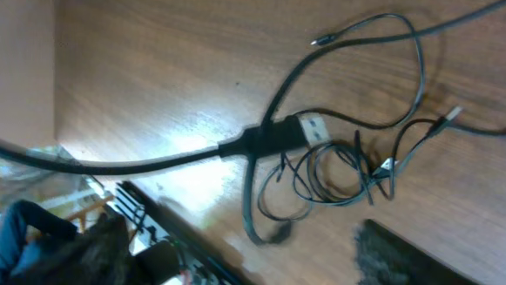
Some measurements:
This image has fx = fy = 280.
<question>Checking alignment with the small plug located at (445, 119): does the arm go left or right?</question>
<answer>Right.</answer>
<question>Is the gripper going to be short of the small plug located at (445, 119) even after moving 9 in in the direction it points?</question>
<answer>No.</answer>
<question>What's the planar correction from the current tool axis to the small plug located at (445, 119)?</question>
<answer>Right by 6.9 in / down by 1.0 in.</answer>
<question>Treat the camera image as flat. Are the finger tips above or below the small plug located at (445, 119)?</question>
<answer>Below.</answer>
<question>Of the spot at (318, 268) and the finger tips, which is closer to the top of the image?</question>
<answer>The finger tips.</answer>
